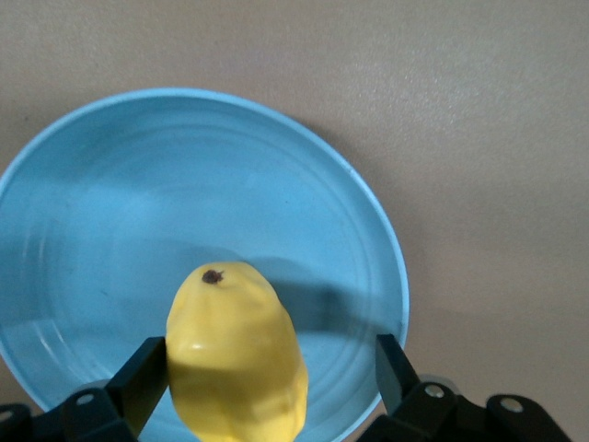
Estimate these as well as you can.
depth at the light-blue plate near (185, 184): 0.17 m.
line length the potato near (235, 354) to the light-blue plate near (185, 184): 0.08 m.
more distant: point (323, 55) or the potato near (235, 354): Point (323, 55).
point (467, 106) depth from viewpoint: 0.16 m.
